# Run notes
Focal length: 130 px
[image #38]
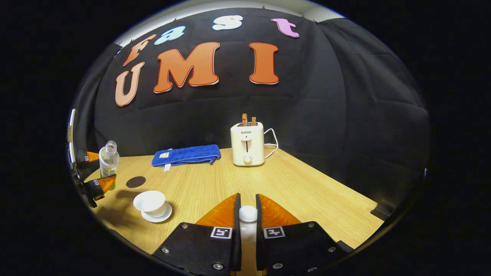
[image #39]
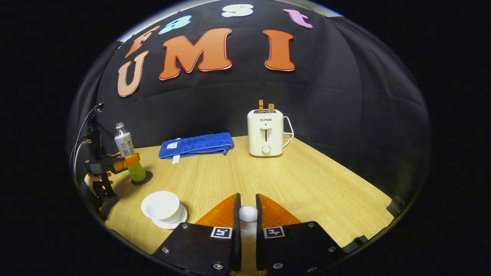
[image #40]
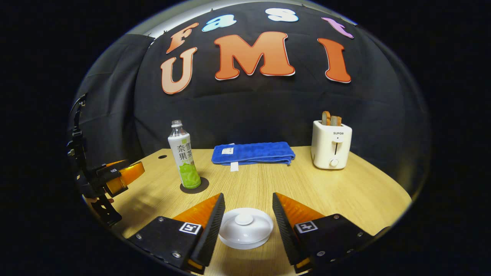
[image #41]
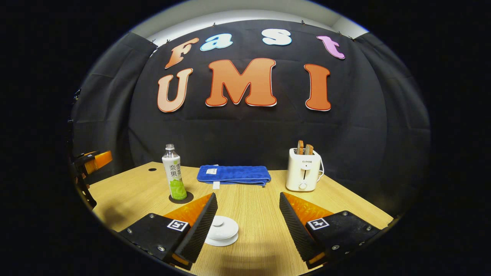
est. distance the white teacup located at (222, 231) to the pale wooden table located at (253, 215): 15.4 cm.
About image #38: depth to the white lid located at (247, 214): 10.0 cm.
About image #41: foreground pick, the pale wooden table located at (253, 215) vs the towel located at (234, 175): The pale wooden table.
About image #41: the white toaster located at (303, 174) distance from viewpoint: 43.3 cm.
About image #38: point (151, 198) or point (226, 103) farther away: Point (226, 103).
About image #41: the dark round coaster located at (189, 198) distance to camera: 37.5 cm.
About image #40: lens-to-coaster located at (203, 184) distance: 34.7 cm.
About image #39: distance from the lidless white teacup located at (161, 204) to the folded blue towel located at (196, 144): 42.4 cm.
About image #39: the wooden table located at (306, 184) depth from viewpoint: 27.5 cm.
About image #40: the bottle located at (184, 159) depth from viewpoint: 29.5 cm.
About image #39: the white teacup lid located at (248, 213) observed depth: 9.7 cm.
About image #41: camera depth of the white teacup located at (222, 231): 18.6 cm.
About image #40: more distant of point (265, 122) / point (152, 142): Point (152, 142).
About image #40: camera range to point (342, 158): 33.4 cm.
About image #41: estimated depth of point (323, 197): 36.9 cm.
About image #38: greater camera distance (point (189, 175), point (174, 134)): Point (174, 134).
